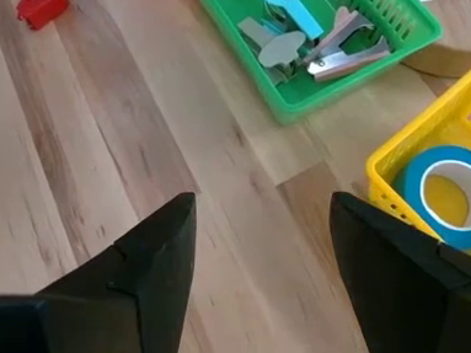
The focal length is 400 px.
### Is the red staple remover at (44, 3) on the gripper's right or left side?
Confirmed: left.

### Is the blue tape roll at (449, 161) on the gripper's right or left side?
Confirmed: right.

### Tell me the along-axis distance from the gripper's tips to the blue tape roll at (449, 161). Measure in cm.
Estimated 12.3 cm.

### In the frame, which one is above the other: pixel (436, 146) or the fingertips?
Pixel (436, 146) appears above the fingertips in the frame.

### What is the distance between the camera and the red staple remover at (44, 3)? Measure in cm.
Roughly 30.2 cm from the viewpoint.

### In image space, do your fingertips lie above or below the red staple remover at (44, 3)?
In the picture, the fingertips are below the red staple remover at (44, 3).

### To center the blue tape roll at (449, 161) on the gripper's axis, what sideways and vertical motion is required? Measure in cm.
Move the gripper 12.0 cm to the right and 4.1 cm down.

